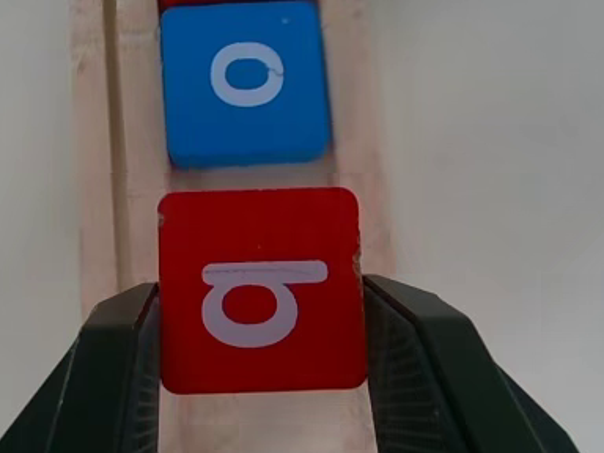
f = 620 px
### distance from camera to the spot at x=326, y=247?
9.7 centimetres

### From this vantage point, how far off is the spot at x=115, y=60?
12.3 centimetres

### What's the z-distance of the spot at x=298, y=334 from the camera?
9.5 centimetres

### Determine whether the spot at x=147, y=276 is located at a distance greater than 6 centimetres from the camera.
Yep

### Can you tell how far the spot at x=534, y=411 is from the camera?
6.8 centimetres

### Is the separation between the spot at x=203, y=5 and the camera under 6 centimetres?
Nope

